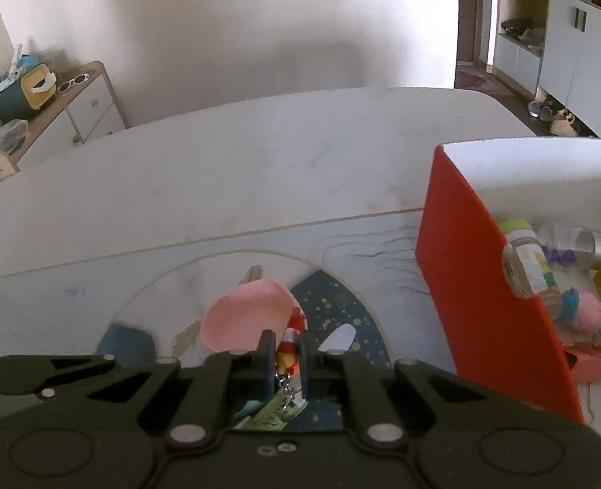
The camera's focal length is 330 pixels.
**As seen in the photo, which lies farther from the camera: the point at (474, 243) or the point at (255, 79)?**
the point at (255, 79)

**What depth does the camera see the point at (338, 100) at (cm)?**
roughly 47.4 centimetres

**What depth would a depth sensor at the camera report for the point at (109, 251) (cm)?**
roughly 32.4 centimetres

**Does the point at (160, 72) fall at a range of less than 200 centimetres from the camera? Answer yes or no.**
yes

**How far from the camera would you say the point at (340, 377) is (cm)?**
roughly 9.2 centimetres

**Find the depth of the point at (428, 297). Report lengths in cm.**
roughly 24.8 centimetres

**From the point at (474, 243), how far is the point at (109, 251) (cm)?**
roughly 34.2 centimetres

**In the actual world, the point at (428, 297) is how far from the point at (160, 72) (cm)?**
roughly 115.9 centimetres

